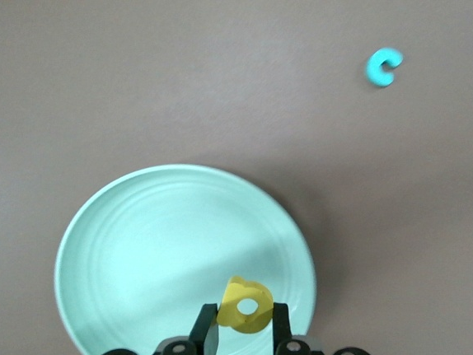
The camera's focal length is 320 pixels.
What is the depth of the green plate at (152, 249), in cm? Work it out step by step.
True size: about 18.9 cm
Edges: (55, 277), (304, 238)
Size in pixels = sqrt((304 - 55)^2 + (277 - 238)^2) = 252 px
Distance from the camera = focal length * true size / size in pixels = 320 * 18.9 / 252 = 24.0 cm
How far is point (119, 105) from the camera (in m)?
0.240
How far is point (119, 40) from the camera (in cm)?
23.1
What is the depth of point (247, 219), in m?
0.250
